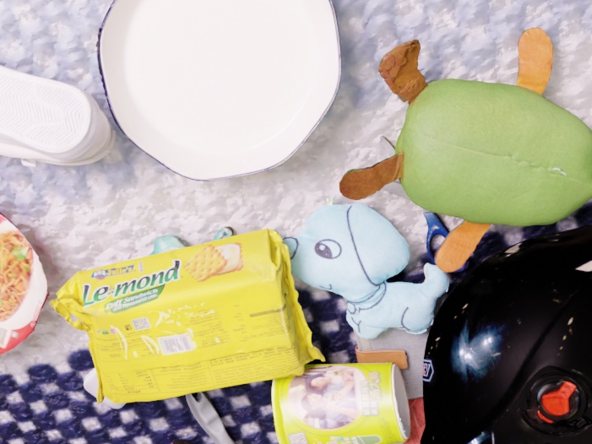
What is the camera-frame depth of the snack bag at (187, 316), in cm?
77.5
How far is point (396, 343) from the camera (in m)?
0.807
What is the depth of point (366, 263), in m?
0.742
